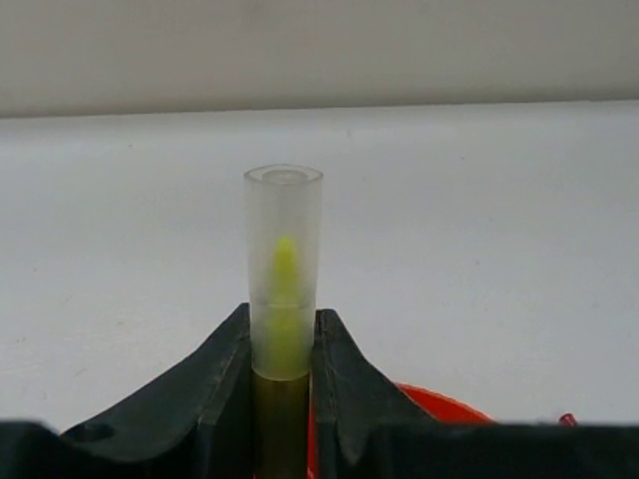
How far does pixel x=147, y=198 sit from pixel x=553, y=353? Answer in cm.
29.8
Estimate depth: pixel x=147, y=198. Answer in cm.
44.8
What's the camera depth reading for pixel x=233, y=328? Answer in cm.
12.5
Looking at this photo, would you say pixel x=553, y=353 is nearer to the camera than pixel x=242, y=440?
no
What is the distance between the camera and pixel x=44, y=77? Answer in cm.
49.2
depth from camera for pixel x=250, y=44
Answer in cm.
51.5
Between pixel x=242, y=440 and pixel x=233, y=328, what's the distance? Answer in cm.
2.5
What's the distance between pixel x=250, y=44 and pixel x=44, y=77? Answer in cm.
17.0
